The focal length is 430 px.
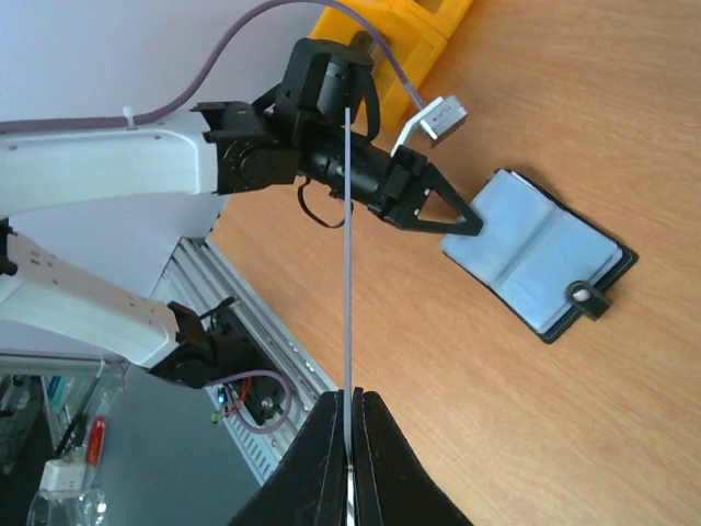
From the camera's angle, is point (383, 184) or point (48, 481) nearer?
point (383, 184)

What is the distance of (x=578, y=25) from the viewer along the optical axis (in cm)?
43.0

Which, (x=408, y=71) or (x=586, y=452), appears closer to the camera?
(x=586, y=452)

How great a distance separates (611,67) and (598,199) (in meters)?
0.132

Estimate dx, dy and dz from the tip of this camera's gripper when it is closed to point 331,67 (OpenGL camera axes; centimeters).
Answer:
(-1.4, 19.6, -26.6)

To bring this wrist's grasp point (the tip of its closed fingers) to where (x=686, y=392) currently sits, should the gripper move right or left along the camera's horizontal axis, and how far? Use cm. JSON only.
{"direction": "right", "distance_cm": 24.8}

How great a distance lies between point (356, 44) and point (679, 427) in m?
0.561

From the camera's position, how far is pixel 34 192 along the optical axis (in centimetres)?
30.5

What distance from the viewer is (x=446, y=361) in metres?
0.435

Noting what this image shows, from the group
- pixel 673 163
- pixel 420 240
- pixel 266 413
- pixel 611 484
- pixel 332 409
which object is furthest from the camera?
pixel 266 413

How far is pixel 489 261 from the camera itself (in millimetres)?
416

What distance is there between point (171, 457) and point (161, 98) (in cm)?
57.1

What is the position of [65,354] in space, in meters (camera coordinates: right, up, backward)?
(-0.525, -0.176, -0.793)

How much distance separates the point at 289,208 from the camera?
64.7cm

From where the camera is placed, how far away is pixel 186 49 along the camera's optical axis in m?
0.665

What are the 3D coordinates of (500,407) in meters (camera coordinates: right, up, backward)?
(0.139, -0.134, -0.392)

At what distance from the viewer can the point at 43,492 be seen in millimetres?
766

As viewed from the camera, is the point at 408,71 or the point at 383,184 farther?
the point at 408,71

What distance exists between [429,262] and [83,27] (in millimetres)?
559

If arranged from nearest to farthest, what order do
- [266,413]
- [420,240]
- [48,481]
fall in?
[420,240]
[266,413]
[48,481]

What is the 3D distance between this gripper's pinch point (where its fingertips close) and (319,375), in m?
0.455

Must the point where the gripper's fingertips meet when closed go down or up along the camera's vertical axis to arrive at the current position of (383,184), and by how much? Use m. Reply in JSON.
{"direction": "up", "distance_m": 0.100}

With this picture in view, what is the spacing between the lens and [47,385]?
1065 millimetres

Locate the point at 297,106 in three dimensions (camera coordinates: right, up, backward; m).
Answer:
(-0.043, 0.133, -0.374)

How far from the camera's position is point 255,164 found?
0.370 metres

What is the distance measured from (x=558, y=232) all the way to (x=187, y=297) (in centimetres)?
60.8

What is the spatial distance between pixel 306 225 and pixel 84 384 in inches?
26.96
